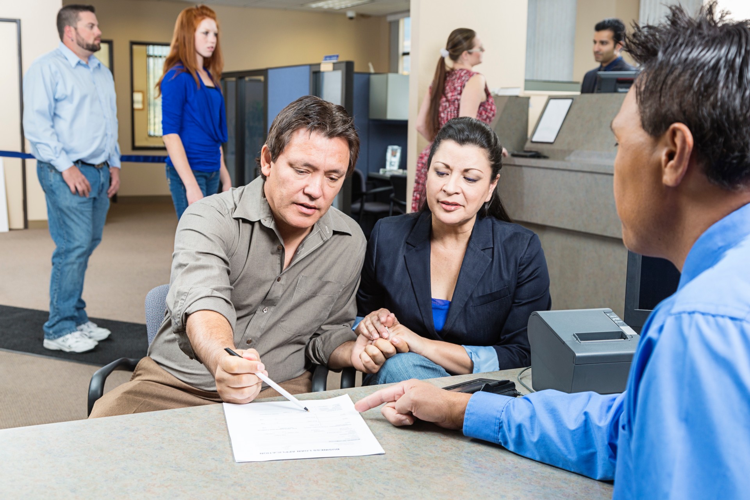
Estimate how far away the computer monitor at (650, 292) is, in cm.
152.9
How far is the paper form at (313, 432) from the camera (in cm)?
109.6
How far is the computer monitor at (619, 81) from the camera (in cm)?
379.3
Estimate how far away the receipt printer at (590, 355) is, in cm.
125.3
